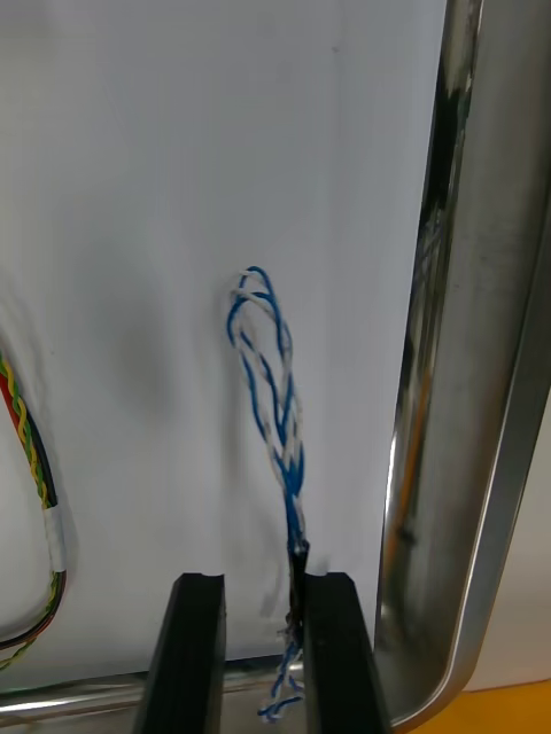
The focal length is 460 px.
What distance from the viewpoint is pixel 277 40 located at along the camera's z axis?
9.8 cm

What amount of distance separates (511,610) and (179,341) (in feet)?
0.604

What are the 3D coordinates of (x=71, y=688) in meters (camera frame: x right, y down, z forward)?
(-0.072, 0.119, 0.166)

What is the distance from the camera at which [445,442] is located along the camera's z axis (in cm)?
13.0

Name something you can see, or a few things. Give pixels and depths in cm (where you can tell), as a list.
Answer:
- blue cable (277,400)
- tray (460,344): 11.8 cm

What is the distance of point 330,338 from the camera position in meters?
0.128

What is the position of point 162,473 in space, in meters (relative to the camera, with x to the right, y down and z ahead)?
(-0.031, 0.032, 0.137)

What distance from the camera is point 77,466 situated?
0.433ft

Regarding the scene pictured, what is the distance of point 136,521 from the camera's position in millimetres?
143

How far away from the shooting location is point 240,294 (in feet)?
0.390

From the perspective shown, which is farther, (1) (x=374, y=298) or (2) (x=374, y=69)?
(1) (x=374, y=298)

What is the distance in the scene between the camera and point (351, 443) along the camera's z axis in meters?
0.143

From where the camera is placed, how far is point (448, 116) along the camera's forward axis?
0.108 m

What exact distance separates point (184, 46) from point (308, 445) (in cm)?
10.8

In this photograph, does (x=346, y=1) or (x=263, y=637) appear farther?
(x=263, y=637)

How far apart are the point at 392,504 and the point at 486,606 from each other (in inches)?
1.58

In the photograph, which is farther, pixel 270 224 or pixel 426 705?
pixel 426 705

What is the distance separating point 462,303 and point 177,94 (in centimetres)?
8.4
